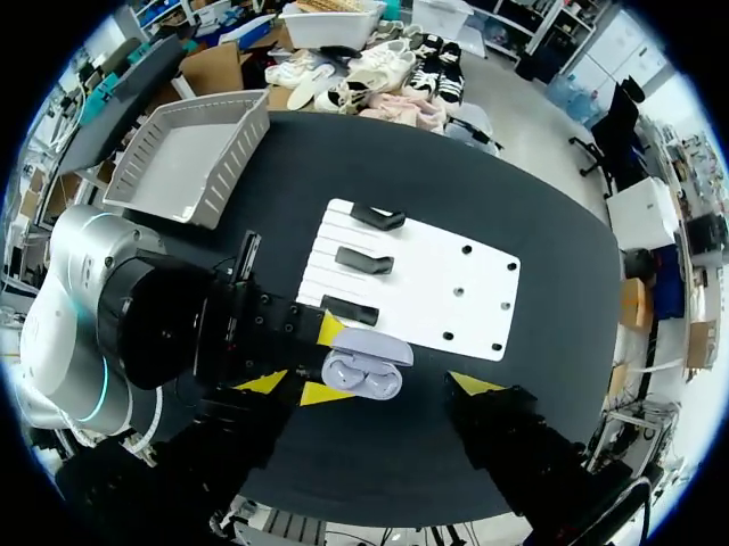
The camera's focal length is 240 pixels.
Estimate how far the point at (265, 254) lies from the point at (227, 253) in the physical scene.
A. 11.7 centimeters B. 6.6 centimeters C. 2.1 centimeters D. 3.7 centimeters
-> B
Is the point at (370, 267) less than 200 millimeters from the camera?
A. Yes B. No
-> B
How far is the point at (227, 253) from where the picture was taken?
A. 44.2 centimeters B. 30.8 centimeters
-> B
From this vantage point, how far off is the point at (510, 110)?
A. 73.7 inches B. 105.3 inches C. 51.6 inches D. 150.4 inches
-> C
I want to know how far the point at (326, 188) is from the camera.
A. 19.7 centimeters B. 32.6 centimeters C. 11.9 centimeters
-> B
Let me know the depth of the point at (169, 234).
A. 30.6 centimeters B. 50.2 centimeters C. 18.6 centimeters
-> A
